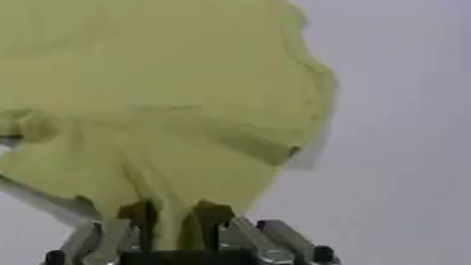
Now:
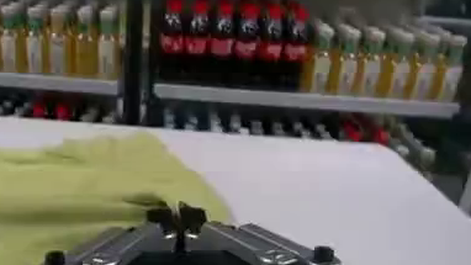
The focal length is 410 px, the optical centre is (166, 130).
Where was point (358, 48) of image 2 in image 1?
out of view
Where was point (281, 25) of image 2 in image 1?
out of view
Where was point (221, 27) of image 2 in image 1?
out of view
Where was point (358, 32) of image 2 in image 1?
out of view
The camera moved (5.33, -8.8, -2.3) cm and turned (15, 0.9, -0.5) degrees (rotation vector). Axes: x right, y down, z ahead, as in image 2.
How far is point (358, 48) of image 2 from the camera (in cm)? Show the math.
In image 1: out of view, so can't triangulate
Depth by eye ≈ 115.5 cm
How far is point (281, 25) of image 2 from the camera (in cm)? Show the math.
In image 1: out of view, so can't triangulate
Depth by eye ≈ 115.4 cm
